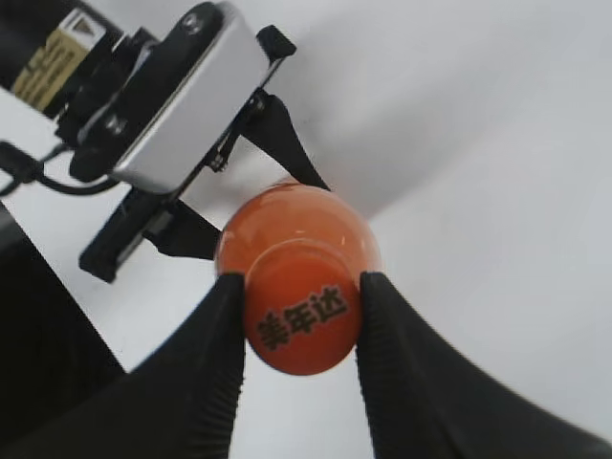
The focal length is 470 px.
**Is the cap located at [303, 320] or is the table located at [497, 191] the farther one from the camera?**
the table

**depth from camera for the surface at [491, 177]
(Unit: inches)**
about 13.8 in

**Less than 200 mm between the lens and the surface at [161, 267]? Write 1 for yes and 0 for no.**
0

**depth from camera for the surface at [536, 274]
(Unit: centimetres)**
about 35.7 cm

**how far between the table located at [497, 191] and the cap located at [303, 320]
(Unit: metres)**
about 0.283 m

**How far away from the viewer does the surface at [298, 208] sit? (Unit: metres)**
about 0.153 m

